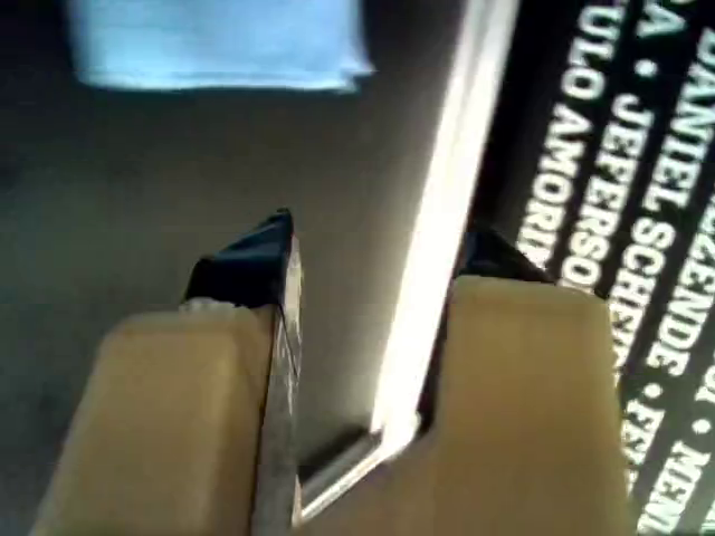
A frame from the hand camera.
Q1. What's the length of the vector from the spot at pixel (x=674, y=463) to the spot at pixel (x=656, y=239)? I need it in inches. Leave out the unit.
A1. 9

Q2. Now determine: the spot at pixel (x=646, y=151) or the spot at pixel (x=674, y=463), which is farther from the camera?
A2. spot at pixel (x=674, y=463)

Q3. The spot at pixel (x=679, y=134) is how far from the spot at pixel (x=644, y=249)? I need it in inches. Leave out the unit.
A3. 4

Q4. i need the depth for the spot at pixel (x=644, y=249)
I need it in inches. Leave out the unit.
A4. 21

